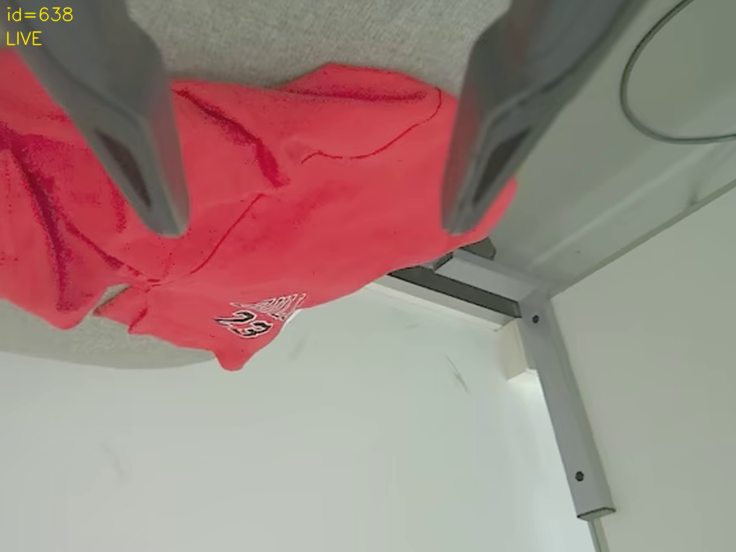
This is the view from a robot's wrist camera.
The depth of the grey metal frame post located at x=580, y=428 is 79 centimetres.
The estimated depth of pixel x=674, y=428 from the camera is 70 centimetres.
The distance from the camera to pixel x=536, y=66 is 8 centimetres.
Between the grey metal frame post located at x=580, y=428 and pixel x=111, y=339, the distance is 59 centimetres.
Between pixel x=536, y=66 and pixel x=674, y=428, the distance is 72 centimetres.
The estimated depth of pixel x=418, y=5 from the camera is 22 centimetres.
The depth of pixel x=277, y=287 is 33 centimetres.
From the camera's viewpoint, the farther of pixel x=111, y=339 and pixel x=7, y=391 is pixel x=7, y=391.
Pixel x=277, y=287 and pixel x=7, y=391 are 34 centimetres apart.
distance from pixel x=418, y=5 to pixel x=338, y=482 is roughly 57 centimetres
